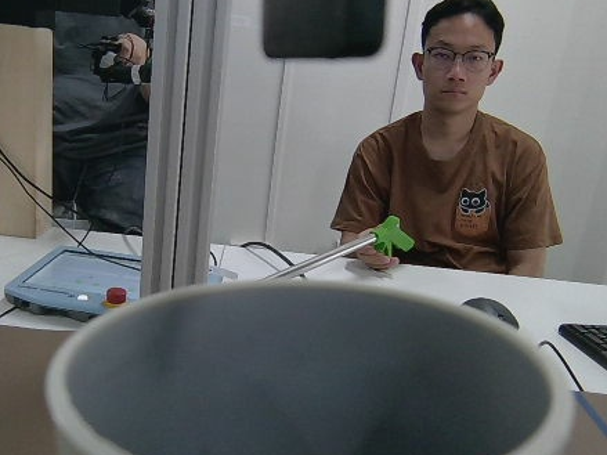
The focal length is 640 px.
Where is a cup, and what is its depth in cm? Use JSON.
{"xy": [270, 432], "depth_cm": 14.8}
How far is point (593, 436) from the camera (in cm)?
55.7
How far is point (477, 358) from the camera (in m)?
0.12
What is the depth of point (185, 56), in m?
0.54
